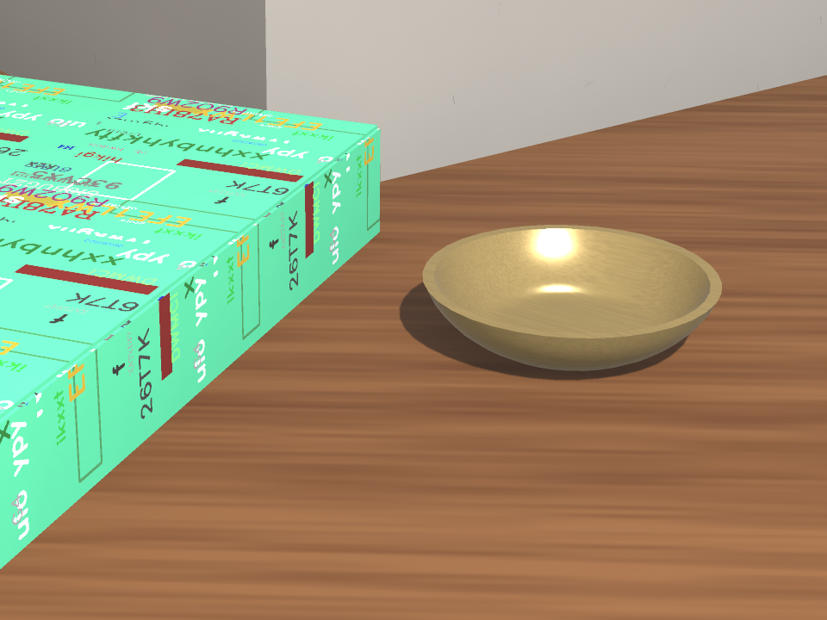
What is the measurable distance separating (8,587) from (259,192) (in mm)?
159

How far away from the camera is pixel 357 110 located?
65.0 cm

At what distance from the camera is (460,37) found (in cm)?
66.6

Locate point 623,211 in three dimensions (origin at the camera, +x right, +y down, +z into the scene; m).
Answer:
(0.065, -0.030, 0.643)

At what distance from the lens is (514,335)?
51.2 centimetres

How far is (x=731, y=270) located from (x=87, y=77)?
24.5cm

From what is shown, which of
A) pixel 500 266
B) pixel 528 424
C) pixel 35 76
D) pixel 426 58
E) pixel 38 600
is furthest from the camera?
pixel 35 76

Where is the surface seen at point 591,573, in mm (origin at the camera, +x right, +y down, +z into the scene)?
(38, 56, 441)

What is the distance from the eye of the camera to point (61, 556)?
1.457 ft

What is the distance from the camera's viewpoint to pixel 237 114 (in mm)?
618

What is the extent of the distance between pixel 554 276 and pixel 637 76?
168 millimetres

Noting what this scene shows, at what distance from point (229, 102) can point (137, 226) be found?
0.401ft

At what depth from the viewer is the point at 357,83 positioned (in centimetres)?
64.6

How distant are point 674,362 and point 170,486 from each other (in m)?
0.142

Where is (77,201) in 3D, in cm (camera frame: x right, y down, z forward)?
(-8.8, -2.8, 54.8)

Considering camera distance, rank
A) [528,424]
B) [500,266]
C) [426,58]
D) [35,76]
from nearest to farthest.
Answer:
[528,424] → [500,266] → [426,58] → [35,76]

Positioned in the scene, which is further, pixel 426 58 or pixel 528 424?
pixel 426 58

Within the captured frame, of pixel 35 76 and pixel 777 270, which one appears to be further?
pixel 35 76

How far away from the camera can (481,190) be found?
0.659 m

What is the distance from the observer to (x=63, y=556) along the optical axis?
44.4cm

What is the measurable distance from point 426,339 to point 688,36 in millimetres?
226

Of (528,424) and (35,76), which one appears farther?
(35,76)

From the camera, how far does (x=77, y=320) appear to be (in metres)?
0.476
